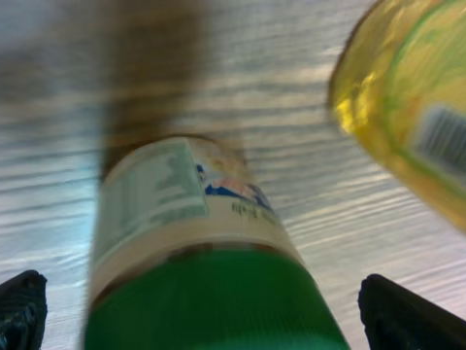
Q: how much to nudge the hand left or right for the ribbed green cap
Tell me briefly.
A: Probably 3mm to the right.
